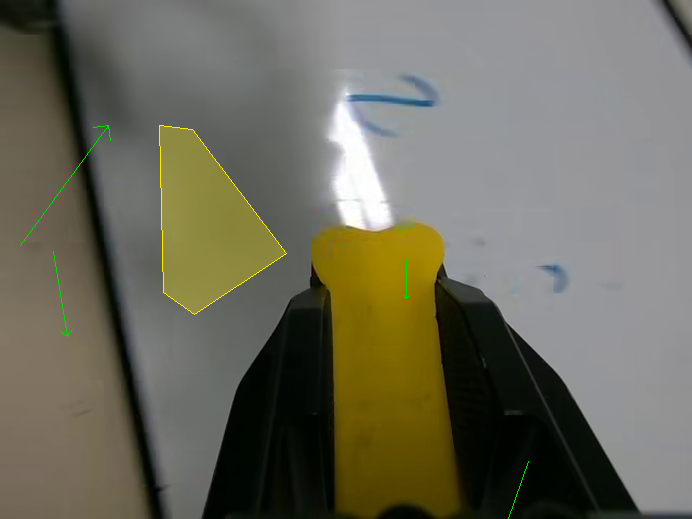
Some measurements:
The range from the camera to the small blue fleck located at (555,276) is 130 millimeters.
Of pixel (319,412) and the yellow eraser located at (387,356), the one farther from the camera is the yellow eraser located at (387,356).
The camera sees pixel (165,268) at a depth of 124 millimeters.
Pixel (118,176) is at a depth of 129 millimeters.
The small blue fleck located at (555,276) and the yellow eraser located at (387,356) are 74 millimeters apart.
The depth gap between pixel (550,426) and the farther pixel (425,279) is 35 millimeters.
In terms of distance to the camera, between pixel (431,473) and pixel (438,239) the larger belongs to pixel (438,239).
